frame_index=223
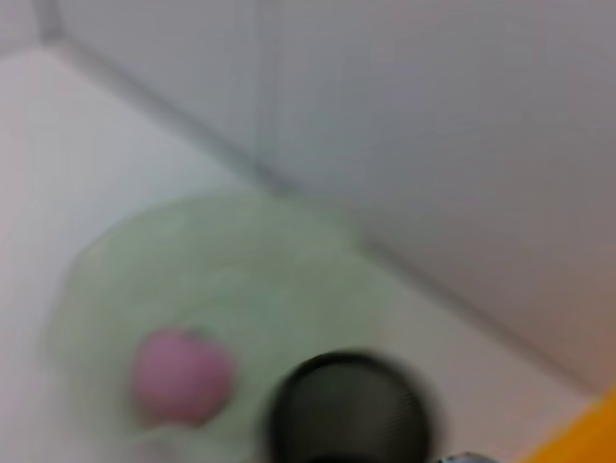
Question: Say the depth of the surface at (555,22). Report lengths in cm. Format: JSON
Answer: {"answer_cm": 33.1}

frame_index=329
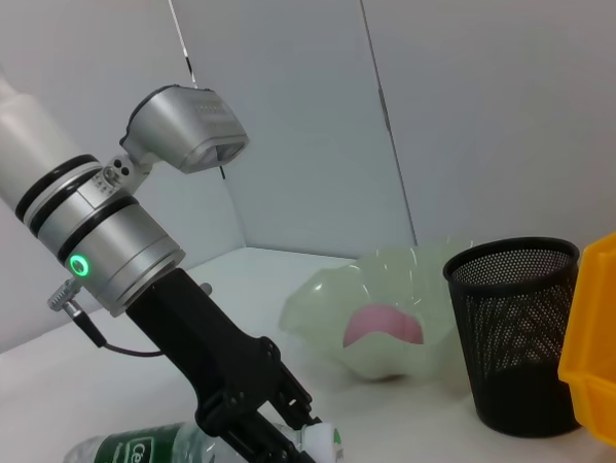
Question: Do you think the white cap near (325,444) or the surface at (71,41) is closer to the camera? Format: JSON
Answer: {"answer": "white cap near (325,444)"}

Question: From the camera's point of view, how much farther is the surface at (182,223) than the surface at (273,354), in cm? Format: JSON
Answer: {"answer_cm": 64.3}

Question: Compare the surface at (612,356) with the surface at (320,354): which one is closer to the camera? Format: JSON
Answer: {"answer": "surface at (612,356)"}

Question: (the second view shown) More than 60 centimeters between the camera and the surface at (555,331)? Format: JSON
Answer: {"answer": false}

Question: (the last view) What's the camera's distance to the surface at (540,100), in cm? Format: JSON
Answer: {"answer_cm": 54.9}

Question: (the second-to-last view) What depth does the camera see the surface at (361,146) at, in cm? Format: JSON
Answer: {"answer_cm": 49.0}

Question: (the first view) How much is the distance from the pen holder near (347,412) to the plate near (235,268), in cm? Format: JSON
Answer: {"answer_cm": 20.1}

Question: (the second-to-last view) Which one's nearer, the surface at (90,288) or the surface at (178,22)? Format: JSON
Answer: {"answer": "surface at (90,288)"}

